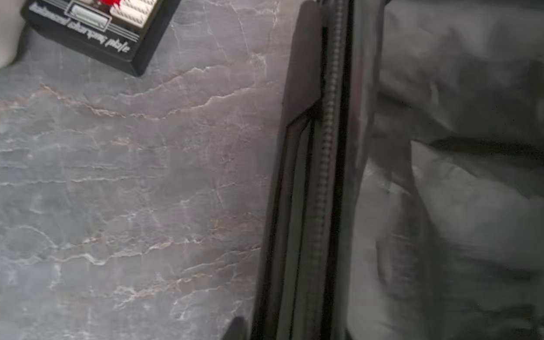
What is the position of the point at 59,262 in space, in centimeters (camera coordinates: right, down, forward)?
(-11.6, 4.7, 16.4)

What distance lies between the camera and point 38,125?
17.4 centimetres

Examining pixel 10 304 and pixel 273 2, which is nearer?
pixel 10 304

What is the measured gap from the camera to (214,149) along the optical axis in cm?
18.7

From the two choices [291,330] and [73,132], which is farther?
[73,132]

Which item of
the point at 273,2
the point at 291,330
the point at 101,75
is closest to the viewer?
the point at 291,330

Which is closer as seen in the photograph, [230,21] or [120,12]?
[120,12]

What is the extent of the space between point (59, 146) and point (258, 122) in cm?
11.7

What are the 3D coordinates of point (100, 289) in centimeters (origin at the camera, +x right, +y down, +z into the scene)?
(-9.4, 6.2, 16.4)

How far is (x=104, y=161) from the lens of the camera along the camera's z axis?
0.579ft

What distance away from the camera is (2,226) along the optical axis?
0.16 metres

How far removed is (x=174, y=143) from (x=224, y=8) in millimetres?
96

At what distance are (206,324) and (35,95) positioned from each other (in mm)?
160

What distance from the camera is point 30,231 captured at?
0.17 m

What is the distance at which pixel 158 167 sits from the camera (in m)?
0.18

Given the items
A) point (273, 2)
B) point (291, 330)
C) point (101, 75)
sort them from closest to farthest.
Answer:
point (291, 330) < point (101, 75) < point (273, 2)

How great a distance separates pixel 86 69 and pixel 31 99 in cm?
3.4

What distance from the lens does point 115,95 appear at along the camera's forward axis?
0.603 ft

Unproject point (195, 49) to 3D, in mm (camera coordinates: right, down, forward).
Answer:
(-51, -75, 196)

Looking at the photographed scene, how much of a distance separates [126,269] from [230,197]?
0.07 m

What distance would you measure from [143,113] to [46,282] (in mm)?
102

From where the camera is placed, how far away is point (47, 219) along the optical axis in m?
0.17

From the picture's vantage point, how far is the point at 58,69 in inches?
7.15
